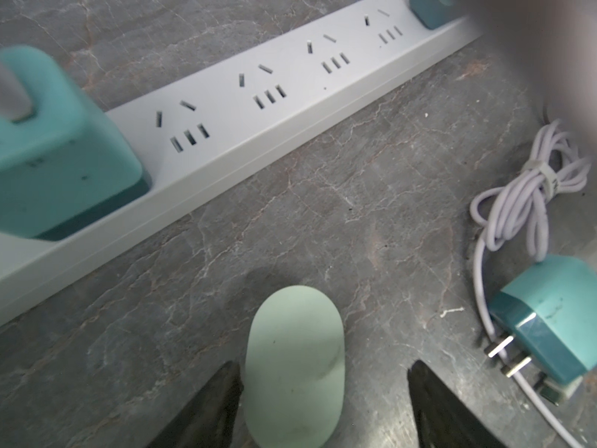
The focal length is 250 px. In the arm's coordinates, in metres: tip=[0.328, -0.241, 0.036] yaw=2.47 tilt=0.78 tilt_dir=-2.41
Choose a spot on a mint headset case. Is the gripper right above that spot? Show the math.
Mint headset case: at (293, 361)
Where the gripper would land: (321, 366)
Gap right in the image ≈ -0.011 m
Gap up in the image ≈ 0.001 m
Image right, in the arm's axes = (cos(yaw), sin(yaw)) = (cos(2.47), sin(2.47)) = (-0.783, 0.622)
Image up, in the arm's axes = (-sin(yaw), cos(yaw)) = (-0.622, -0.783)
Move = gap right × image right + gap up × image up = -0.011 × (-0.783, 0.622) + 0.001 × (-0.622, -0.783) = (0.008, -0.008) m
Target = tip + move = (0.328, -0.241) + (0.008, -0.008) = (0.336, -0.249) m
Length of the move = √(0.008² + (-0.008)²) = 0.011 m
Lined up (within 0.02 m)? 0.011 < 0.02, so yes
